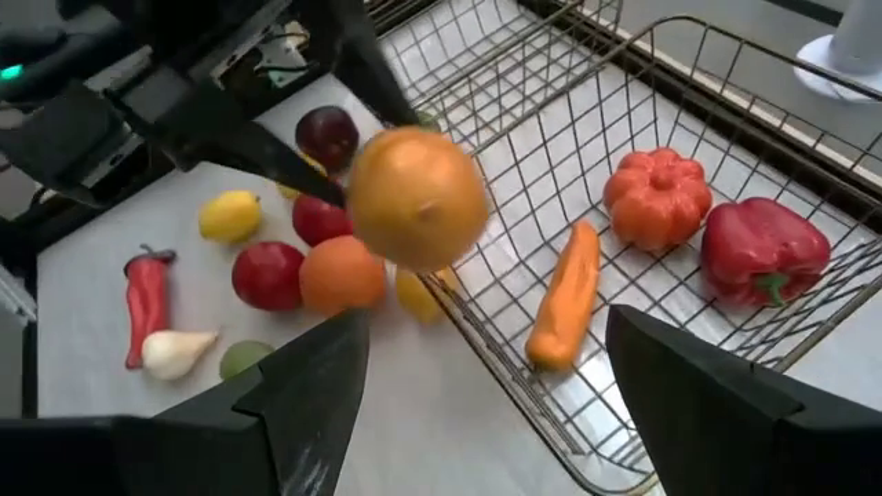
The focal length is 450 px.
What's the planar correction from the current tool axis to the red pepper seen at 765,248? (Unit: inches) right: 8.0in / down: 1.9in
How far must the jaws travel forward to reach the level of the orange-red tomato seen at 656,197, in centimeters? about 23.7cm
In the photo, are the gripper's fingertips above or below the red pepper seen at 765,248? below
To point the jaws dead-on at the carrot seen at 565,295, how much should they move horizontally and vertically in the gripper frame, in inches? right: 3.1in / down: 3.8in
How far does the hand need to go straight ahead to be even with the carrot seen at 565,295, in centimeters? about 21.0cm
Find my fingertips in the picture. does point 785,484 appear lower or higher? lower
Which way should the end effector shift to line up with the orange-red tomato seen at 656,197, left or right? right
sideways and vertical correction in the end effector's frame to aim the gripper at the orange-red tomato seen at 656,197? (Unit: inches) right: 5.9in / down: 1.0in
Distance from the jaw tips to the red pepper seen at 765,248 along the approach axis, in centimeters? about 18.4cm
